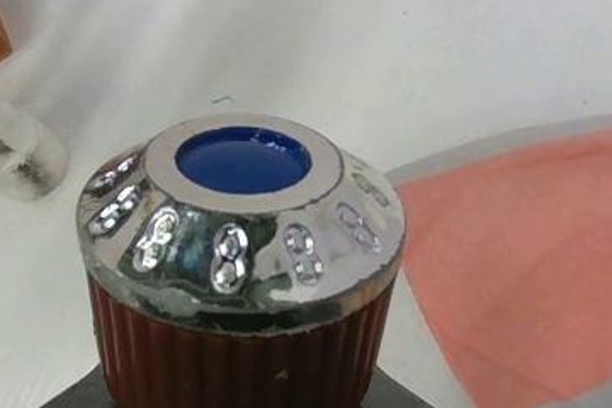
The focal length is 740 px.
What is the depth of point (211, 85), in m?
0.356
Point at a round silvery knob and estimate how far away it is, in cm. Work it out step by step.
Pixel: (242, 225)
Endpoints: (94, 312), (399, 258)
Size in pixels = √((399 − 94)² + (312 − 258)²) = 310 px
Real size ≈ 3.4 cm
Distance from the camera = focal length × real size ÷ size in pixels = 740 × 3.4 ÷ 310 = 8.1 cm
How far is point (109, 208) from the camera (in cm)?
8.2
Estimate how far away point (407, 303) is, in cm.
28.9
